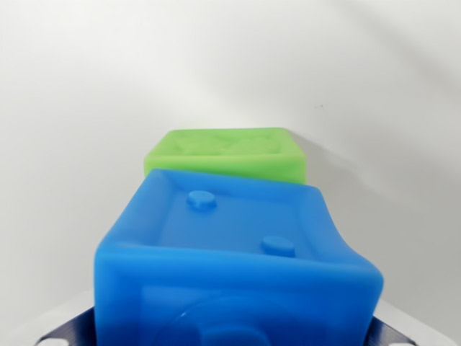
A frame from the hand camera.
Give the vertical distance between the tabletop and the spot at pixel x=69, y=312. 3.7 inches
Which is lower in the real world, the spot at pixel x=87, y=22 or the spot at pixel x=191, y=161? the spot at pixel x=87, y=22
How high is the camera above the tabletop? 6.5 inches
